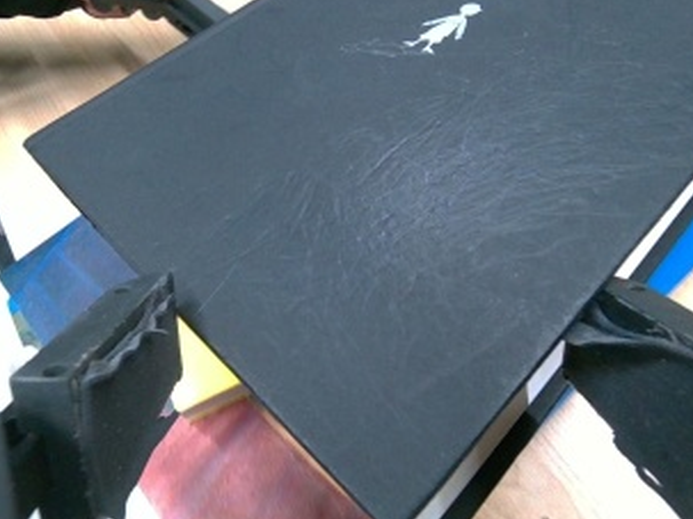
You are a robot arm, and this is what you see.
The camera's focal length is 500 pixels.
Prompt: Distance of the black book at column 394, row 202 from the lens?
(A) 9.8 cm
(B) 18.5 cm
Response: A

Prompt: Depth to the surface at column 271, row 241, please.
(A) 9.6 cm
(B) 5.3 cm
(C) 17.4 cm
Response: A

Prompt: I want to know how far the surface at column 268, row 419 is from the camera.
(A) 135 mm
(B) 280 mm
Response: A

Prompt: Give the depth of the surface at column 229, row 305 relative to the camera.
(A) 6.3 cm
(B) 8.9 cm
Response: B

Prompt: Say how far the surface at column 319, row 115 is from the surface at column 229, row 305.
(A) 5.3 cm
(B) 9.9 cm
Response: A

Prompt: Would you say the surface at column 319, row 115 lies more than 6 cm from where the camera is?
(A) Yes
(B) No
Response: A

